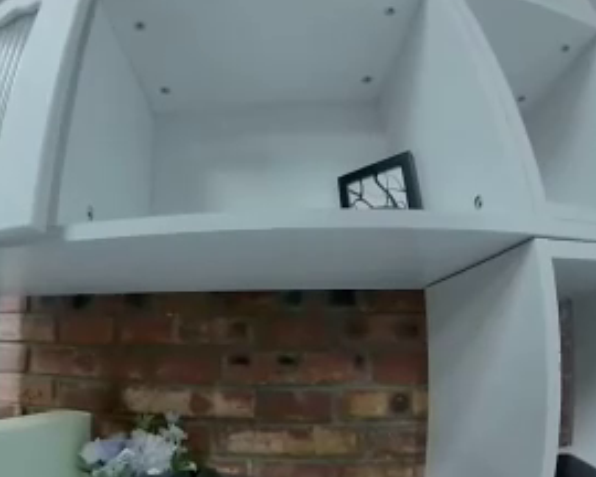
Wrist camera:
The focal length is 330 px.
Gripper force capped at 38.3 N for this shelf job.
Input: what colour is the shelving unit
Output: The shelving unit is white.
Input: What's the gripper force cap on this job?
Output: The gripper force cap is 38.3 N.
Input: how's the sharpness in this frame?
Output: Slightly soft and blurry
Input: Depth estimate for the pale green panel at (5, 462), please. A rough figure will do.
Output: around 20 centimeters
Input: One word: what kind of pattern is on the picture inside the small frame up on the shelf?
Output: Branches
